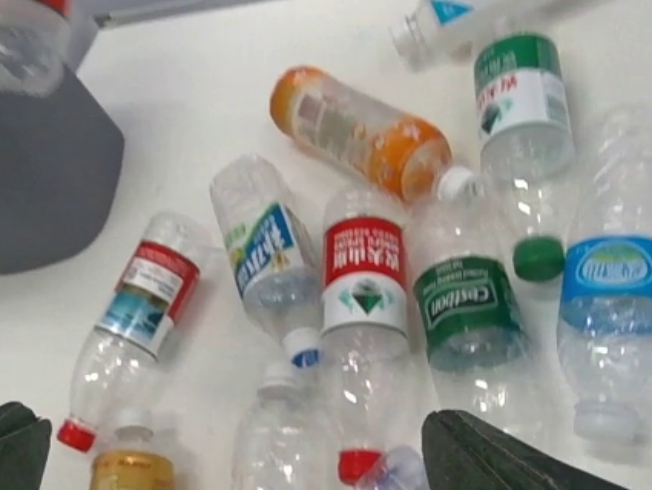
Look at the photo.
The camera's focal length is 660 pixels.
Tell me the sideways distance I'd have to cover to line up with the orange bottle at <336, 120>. Right by 7.6 cm.
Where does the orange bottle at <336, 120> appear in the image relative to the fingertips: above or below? Above.
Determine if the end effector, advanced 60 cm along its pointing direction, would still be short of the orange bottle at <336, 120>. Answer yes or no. No.
